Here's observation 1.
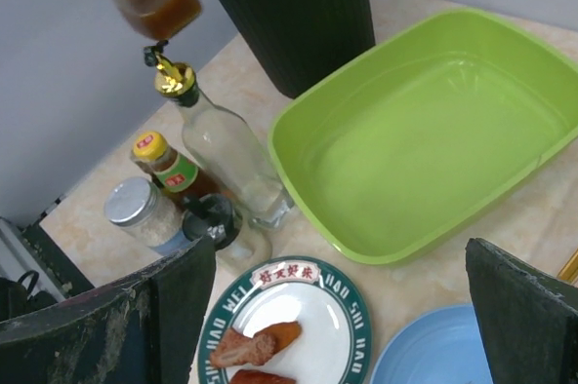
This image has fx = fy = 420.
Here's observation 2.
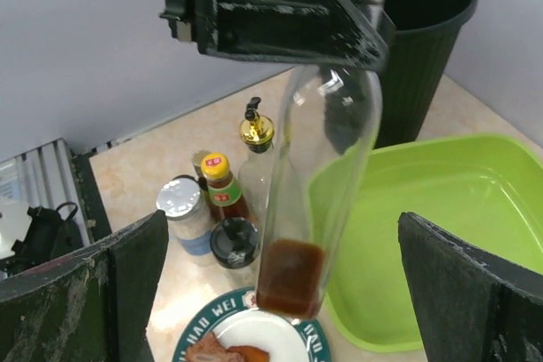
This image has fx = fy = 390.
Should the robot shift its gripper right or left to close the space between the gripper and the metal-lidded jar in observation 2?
Left.
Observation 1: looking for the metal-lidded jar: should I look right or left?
Left.
